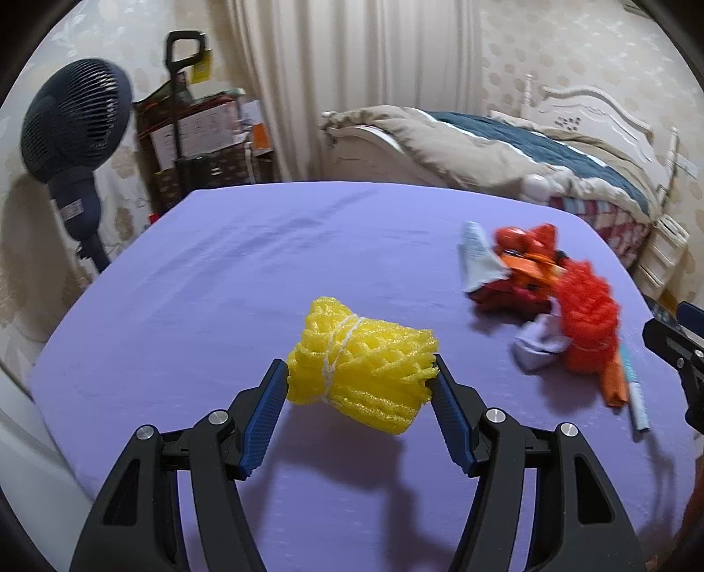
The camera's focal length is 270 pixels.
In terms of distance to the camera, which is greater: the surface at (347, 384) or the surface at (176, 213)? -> The surface at (176, 213) is further away.
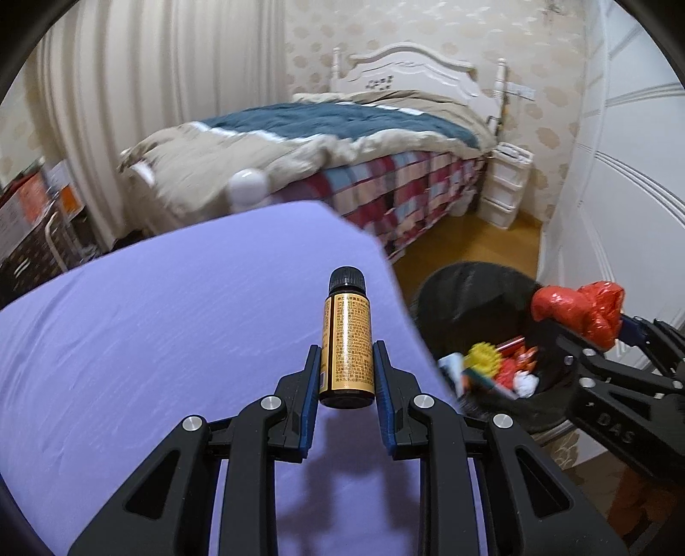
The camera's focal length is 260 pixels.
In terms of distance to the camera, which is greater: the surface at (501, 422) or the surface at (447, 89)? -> The surface at (447, 89) is further away.
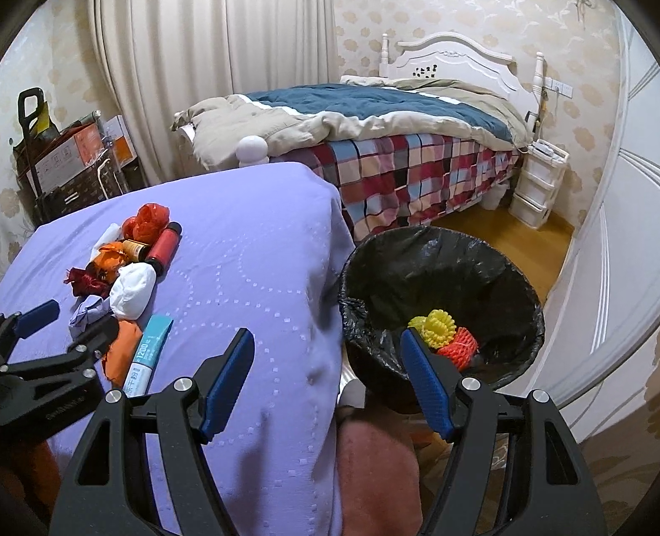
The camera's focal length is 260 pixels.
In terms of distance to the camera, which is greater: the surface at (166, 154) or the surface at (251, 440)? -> The surface at (166, 154) is further away.
